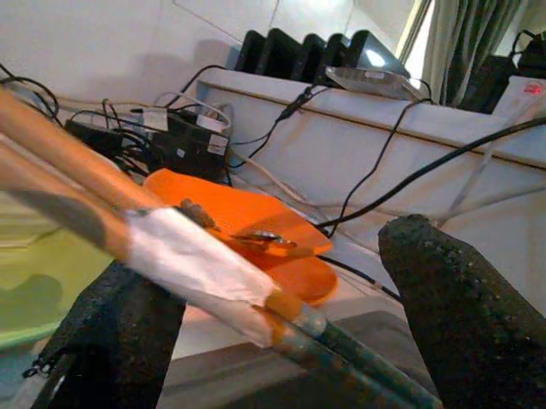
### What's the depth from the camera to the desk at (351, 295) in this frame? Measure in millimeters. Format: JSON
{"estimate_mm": 391}

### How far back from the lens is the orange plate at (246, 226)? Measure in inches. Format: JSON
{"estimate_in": 16}

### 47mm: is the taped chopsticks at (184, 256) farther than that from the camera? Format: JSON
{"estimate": true}

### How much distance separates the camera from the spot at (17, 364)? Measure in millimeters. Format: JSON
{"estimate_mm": 163}

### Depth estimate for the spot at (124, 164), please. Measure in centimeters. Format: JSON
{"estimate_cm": 50}

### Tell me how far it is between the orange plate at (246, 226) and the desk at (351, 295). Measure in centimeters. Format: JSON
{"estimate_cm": 15}

